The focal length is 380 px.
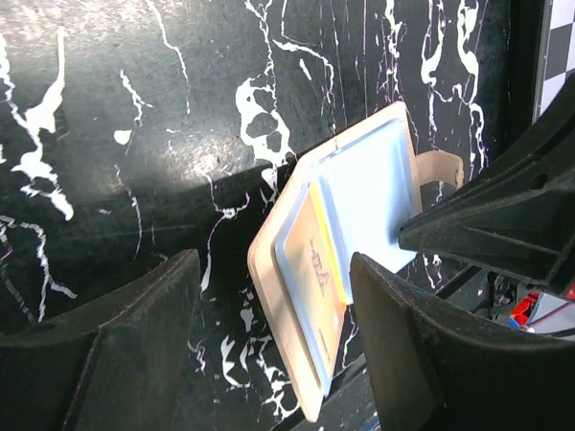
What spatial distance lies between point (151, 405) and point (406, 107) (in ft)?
0.686

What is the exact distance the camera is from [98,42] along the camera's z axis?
0.127 meters

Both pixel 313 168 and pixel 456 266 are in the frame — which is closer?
pixel 313 168

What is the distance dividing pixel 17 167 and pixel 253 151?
3.63 inches

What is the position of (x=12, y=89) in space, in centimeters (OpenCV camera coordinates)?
(-8.8, -4.0, 11.6)

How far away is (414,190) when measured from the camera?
0.796ft

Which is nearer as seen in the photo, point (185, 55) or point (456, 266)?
point (185, 55)

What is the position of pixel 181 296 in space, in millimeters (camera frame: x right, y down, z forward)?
(-34, 26, 121)

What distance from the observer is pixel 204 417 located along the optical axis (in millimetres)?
199

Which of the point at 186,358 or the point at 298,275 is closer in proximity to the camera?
the point at 298,275

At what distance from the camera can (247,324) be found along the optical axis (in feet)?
0.656

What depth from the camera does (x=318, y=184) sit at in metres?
0.193

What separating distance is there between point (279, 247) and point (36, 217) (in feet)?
0.287

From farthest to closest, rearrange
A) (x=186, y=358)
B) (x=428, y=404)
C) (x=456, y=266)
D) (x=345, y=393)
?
1. (x=456, y=266)
2. (x=345, y=393)
3. (x=186, y=358)
4. (x=428, y=404)

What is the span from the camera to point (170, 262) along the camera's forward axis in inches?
4.88

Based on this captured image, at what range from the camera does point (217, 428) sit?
0.207 metres

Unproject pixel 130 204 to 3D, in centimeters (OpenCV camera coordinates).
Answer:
(-6.2, -0.4, 14.7)

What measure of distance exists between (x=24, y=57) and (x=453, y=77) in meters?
0.241

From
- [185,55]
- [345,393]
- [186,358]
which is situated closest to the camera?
[185,55]

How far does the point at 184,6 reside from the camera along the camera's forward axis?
14.0cm

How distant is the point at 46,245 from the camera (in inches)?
5.24

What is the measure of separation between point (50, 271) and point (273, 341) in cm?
12.3
